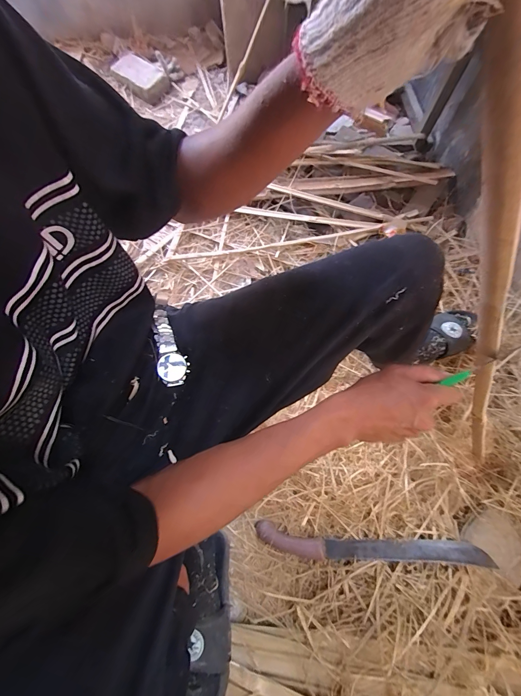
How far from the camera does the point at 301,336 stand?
13.89 inches

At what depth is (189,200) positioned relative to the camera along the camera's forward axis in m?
0.30

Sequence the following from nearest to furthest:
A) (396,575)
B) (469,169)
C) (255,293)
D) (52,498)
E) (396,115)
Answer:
1. (52,498)
2. (255,293)
3. (396,575)
4. (469,169)
5. (396,115)

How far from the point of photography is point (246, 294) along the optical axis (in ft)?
1.25

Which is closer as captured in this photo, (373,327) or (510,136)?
(510,136)

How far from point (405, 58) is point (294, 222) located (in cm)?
84.6

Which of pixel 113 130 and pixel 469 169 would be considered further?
pixel 469 169

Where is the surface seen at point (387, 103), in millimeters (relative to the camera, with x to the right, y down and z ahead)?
(481, -925, 1161)

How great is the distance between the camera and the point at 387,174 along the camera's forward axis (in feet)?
3.18

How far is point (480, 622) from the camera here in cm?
50.6

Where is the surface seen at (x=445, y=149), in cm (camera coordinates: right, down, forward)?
(61.6, -66.2, 102.3)

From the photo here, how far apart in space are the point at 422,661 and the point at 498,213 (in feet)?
2.13

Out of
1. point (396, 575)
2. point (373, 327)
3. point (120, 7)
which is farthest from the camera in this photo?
point (120, 7)

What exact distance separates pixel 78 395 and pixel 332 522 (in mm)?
531

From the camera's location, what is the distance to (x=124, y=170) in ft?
0.87

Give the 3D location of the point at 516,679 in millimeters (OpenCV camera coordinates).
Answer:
(374, 485, 449)

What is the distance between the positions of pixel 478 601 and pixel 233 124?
76.5 centimetres

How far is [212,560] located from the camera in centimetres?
55.0

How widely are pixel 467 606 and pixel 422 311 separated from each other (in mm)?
524

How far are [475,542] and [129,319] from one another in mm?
717

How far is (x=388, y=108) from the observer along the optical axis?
1165 mm

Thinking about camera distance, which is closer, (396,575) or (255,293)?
(255,293)

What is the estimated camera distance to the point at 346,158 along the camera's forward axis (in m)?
0.99
